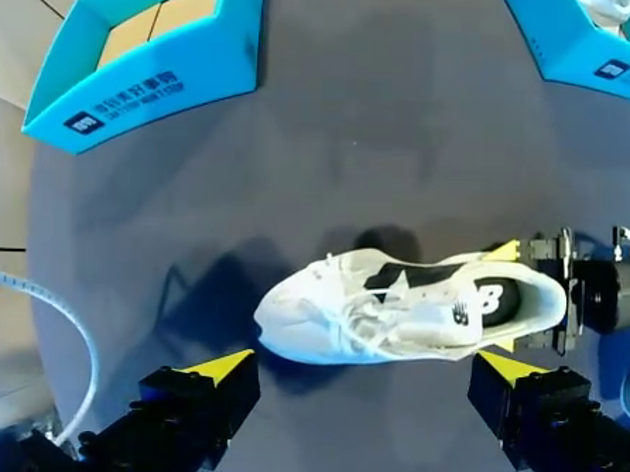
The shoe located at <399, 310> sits 9 inches from the camera.
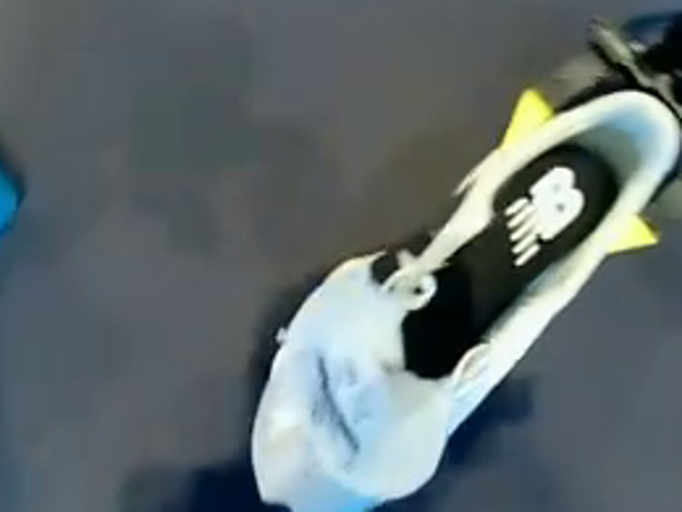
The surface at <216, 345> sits 13 inches from the camera.
